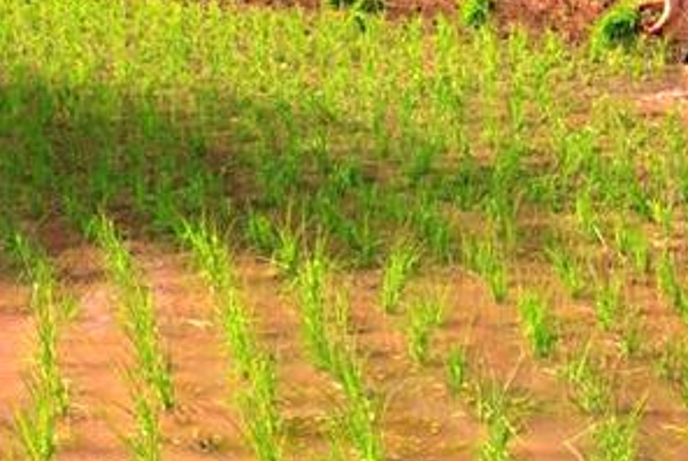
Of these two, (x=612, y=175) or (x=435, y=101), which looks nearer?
(x=612, y=175)

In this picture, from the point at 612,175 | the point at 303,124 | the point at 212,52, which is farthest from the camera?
the point at 212,52

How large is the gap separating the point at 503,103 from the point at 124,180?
230 cm

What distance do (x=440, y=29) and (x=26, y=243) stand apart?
5015 millimetres

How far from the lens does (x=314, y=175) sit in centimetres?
798

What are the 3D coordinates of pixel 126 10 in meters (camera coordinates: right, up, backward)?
(-1.49, 1.51, -13.38)

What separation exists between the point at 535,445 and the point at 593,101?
4.88m

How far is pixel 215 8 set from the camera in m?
13.4

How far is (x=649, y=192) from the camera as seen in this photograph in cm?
746

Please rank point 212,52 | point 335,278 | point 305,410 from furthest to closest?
point 212,52 > point 335,278 > point 305,410

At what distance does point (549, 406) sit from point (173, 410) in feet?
3.33

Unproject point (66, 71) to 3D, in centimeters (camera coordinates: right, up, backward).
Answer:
(-149, 85, -1046)

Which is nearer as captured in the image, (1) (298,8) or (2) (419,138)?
(2) (419,138)

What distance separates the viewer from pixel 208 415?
17.2 feet

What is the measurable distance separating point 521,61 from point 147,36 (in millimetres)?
2590

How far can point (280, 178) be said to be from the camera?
766 cm

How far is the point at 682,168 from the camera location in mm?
7746

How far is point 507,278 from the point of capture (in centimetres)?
632

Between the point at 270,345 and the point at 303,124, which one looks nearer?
the point at 270,345

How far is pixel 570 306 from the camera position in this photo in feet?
19.9

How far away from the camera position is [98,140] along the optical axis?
28.6 ft

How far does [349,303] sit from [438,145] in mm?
2294

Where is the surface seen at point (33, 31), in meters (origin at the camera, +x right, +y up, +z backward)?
(-1.92, 1.23, -12.13)
